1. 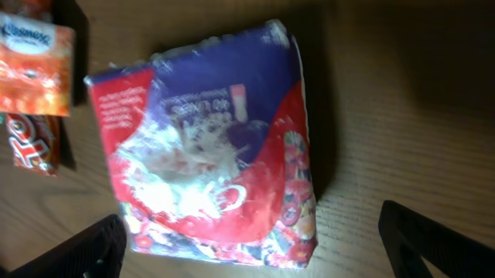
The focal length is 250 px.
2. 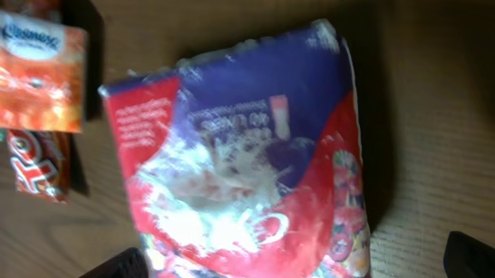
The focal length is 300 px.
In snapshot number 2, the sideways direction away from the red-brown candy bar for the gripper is right.
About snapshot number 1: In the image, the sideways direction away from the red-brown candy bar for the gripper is right.
